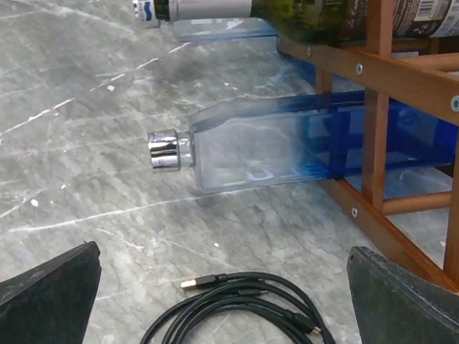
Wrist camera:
Query: Compute the distance along the gripper's forward axis from the finger tips to the wine rack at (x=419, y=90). Answer in centimeters. Reply in plain English.
Result: Still 10.6 centimeters.
Query: How far must the end effector move forward until its tips are level with the wine bottle at (x=309, y=2), in centimeters? Reply in plain English.
Result: About 21.4 centimeters, forward only.
Query: pointing line of jaws within 3 centimeters of the wine bottle at (x=309, y=2)
Result: No.
Query: Is the wine rack left or right of the gripper, and by how much, in centimeters? Reply in plain English.
Result: 10.0 centimeters right, roughly.
